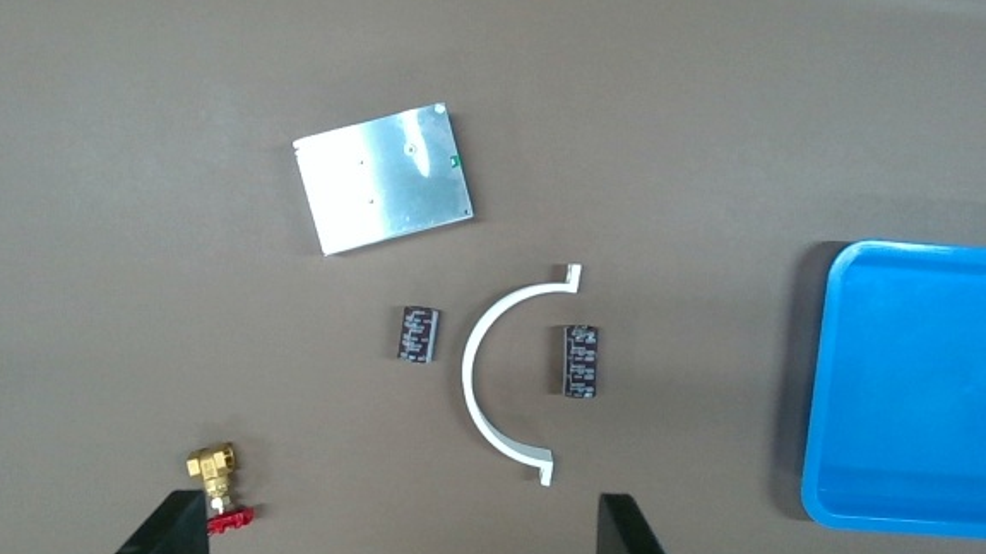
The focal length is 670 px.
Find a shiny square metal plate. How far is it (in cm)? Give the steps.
Pixel: (382, 178)
Edges: (308, 198), (459, 159)
Span in the image = √((459 − 308)² + (198 − 159)²) = 156 px
True span ≈ 12.9 cm
Depth = focal length × true span / span in the image = 670 × 12.9 / 156 = 55.4 cm
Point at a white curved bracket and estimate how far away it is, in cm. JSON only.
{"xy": [531, 455], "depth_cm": 59.3}
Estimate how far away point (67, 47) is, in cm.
57.6
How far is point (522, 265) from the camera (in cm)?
60.1
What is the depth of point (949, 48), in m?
0.598
